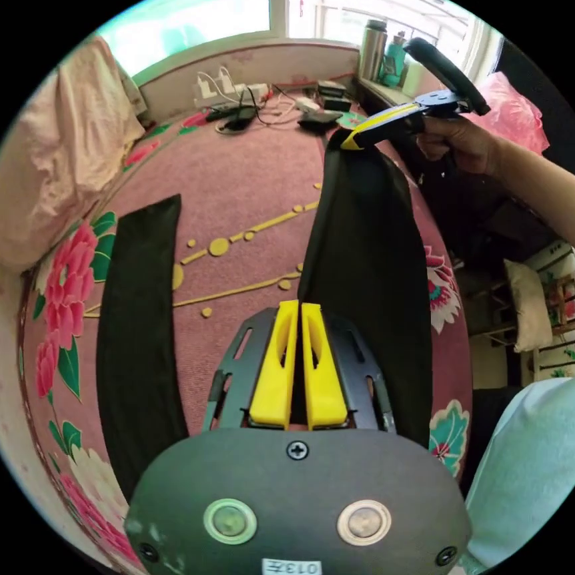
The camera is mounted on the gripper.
1. Depth to the pink flowered bed sheet located at (244, 180), please. In centimetres, please.
~37.4 centimeters.
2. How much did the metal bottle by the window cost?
I can't tell what the bottle cost from a photo.
3. The surface at (135, 367) vs the surface at (271, 153), which is nearer the lens?
The surface at (135, 367).
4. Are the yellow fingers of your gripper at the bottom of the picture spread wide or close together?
The yellow fingers are close together.
5. Compute the depth of the surface at (210, 363) in camera coordinates. In centimetres, please.
~25.8 centimeters.
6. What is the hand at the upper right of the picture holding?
It is holding another gripper with yellow and black parts.
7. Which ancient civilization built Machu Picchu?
Machu Picchu was built by the Inca.
